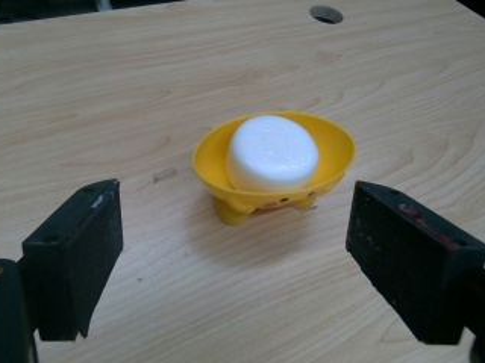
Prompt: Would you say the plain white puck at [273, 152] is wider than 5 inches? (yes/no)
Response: no

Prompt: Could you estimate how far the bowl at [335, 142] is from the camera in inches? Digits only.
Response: 10.2

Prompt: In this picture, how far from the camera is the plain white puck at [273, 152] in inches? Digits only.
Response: 9.0

